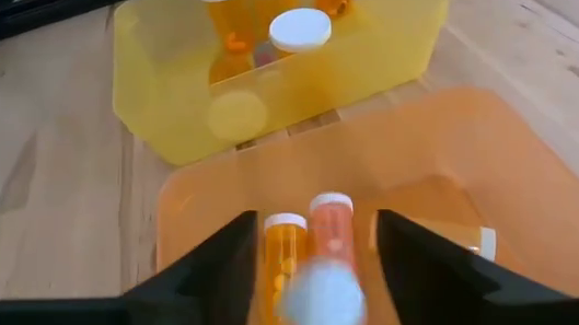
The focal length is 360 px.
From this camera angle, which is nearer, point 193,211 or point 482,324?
point 482,324

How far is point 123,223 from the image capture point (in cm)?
25.5

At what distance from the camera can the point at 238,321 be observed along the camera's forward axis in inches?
3.16

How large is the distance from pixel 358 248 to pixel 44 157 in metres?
0.29

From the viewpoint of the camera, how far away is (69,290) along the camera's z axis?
229 mm

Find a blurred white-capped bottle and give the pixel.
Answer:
(322, 297)

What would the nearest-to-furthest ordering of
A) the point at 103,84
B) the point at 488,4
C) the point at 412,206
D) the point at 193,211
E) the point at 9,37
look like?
the point at 412,206 < the point at 193,211 < the point at 488,4 < the point at 103,84 < the point at 9,37

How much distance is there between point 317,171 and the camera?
9.82 inches

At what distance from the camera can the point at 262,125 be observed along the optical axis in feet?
0.89

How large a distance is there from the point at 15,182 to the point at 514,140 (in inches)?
15.61

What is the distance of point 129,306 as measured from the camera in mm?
36

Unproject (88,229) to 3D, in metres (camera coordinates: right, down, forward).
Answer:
(-0.148, 0.049, 0.258)

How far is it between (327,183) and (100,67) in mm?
313

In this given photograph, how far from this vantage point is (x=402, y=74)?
0.28m

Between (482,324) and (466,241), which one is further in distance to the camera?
(466,241)

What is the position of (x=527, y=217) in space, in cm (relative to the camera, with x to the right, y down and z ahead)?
(13.6, 3.1, 20.2)

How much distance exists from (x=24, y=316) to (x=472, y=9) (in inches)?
15.77

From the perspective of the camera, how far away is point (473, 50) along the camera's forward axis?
11.90 inches
